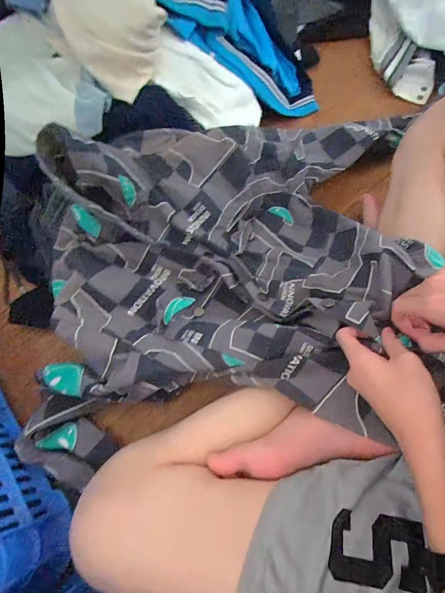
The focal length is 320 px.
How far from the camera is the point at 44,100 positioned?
0.461 m

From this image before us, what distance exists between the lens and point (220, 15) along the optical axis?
1.651 ft

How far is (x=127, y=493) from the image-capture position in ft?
1.008

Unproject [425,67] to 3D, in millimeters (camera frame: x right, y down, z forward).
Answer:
(420, -470, 632)

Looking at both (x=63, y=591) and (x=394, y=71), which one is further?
(x=394, y=71)

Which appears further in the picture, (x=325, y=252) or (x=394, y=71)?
(x=394, y=71)

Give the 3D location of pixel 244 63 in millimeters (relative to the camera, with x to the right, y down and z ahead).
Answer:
(41, -403, 557)

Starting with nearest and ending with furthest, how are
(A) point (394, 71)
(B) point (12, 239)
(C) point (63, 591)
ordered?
(C) point (63, 591), (B) point (12, 239), (A) point (394, 71)

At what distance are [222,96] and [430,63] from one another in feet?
1.500

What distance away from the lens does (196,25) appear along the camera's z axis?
1.632 ft

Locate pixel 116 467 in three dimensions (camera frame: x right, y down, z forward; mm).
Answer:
(-107, 176, 338)

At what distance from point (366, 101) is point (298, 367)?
0.598 metres

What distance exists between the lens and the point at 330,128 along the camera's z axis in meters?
0.544

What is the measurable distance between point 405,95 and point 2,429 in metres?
0.914

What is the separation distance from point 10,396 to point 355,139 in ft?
2.145

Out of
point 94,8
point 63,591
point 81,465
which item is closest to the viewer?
point 63,591

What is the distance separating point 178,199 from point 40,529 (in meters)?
0.426

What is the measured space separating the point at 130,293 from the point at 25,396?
21.3 cm

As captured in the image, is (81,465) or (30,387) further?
(30,387)

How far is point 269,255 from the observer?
0.486m

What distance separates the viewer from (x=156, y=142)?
0.477 meters

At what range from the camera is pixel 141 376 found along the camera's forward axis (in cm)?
38.8

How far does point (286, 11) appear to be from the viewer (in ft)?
2.316
